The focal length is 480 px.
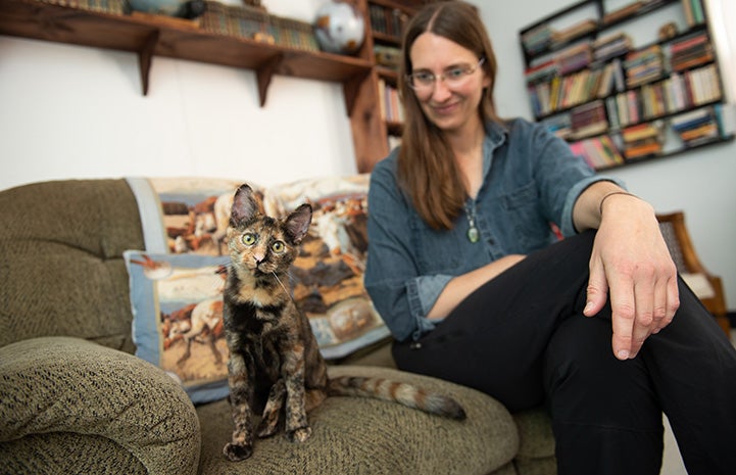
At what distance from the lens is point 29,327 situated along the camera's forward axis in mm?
1021

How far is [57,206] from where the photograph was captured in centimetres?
121

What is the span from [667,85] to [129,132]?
310 centimetres

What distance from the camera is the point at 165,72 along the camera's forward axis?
212 cm

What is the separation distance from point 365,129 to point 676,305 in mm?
2280

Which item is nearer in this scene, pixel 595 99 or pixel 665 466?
pixel 665 466

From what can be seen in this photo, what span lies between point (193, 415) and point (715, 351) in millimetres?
745

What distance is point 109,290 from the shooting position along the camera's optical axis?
117cm

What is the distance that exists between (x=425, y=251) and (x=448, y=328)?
28cm

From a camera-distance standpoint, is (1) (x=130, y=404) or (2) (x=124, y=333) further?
(2) (x=124, y=333)

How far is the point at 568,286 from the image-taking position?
0.83 metres

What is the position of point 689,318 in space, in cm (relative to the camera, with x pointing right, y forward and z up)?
(49, 73, -12)

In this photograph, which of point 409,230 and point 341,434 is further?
point 409,230

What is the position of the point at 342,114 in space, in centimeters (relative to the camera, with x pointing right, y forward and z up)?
(-15, 285, 73)

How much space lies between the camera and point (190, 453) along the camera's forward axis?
0.62 metres

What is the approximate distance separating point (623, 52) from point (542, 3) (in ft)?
2.46

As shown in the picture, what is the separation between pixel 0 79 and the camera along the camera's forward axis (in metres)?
1.70

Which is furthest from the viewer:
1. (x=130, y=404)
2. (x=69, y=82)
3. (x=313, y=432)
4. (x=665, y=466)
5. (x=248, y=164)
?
(x=248, y=164)

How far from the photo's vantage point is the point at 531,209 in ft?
3.96

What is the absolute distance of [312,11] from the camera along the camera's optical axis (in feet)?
8.87

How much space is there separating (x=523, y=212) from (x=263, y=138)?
5.26 feet

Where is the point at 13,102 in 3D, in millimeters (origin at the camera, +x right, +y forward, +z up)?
(-1276, 1723, 486)

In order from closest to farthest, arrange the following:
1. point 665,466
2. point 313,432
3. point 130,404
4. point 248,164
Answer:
point 130,404
point 313,432
point 665,466
point 248,164
